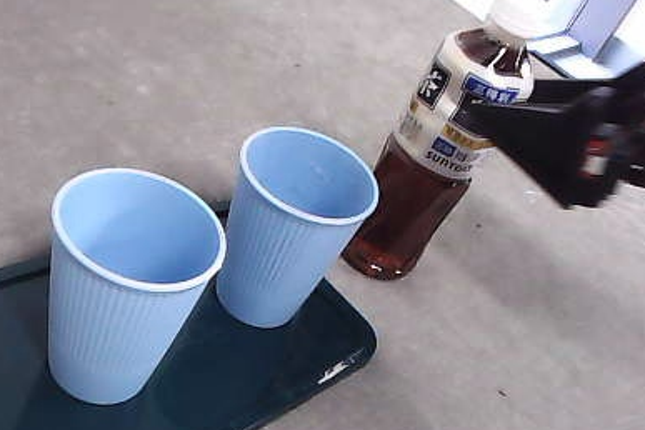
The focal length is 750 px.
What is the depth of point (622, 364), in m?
0.595
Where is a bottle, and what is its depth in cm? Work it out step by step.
Pixel: (432, 152)
Edges: (408, 107), (482, 155)
Apparent size = sqrt((482 - 408)^2 + (155 - 107)^2) = 88 px
Actual size: about 5.6 cm
Distance = focal length * actual size / apparent size = 750 * 5.6 / 88 = 47.7 cm
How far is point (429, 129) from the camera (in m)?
0.477
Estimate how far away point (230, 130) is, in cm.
64.6
